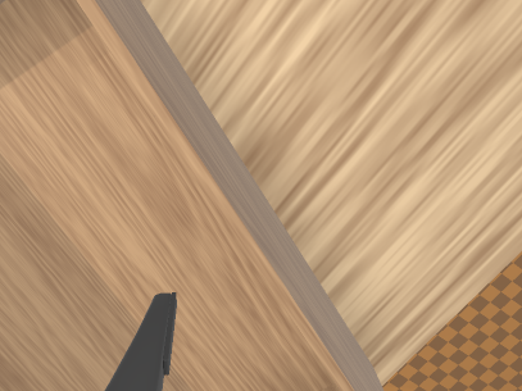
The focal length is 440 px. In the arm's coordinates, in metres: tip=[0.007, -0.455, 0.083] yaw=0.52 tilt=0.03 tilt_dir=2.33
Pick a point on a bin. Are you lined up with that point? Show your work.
Bin: pixel (32, 187)
Spot straight below the gripper: (281, 149)
Offset right in the image ≈ -0.130 m
Offset up in the image ≈ -0.017 m
Image right, in the arm's axes = (cos(yaw), sin(yaw)) = (cos(0.52), sin(0.52)) = (0.868, 0.497)
Image up, in the arm's axes = (-sin(yaw), cos(yaw)) = (-0.497, 0.868)
Move = offset right × image right + offset up × image up = -0.130 × (0.868, 0.497) + (-0.017) × (-0.497, 0.868) = (-0.104, -0.079) m
New position = tip + move = (0.007, -0.455) + (-0.104, -0.079) = (-0.097, -0.534) m
Length of the move = √((-0.104)² + (-0.079)²) = 0.131 m
Lined up (within 0.02 m)? 0.131 ≥ 0.02, so no
